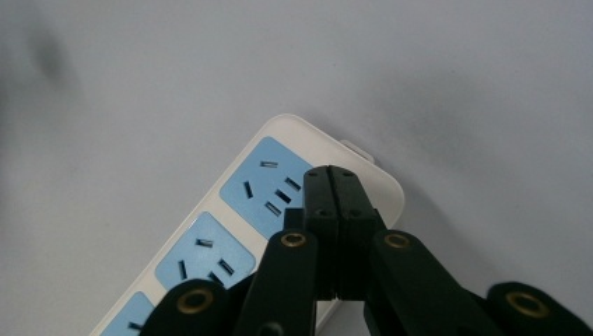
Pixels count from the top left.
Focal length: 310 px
<question>Could you estimate how far the surface at [211, 84] is from the camera?
1) 11.4 centimetres
2) 19.3 centimetres
3) 32.6 centimetres</question>
<answer>2) 19.3 centimetres</answer>
<question>What's the camera's distance to the surface at [46, 58]?
1) 49.6 centimetres
2) 24.6 centimetres</question>
<answer>2) 24.6 centimetres</answer>
<question>Report the depth value at the surface at [498, 51].
1) 15.3 centimetres
2) 3.4 centimetres
3) 1.6 centimetres
4) 7.2 centimetres</question>
<answer>1) 15.3 centimetres</answer>
